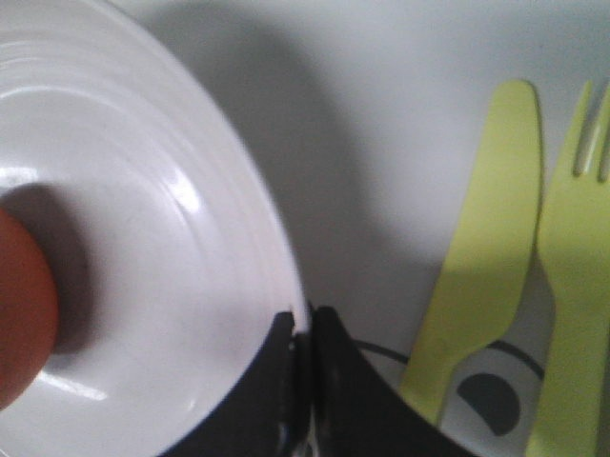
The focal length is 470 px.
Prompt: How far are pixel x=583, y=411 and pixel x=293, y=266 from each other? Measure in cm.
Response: Estimated: 8.1 cm.

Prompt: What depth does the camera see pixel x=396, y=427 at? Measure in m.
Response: Around 0.067 m.

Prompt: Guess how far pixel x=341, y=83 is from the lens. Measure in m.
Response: Pixel x=341, y=83 sits about 0.160 m away.

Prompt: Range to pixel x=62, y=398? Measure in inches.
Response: It's 6.6 in away.

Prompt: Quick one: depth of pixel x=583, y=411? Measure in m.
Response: Depth: 0.117 m.

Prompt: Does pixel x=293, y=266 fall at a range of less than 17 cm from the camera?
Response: yes

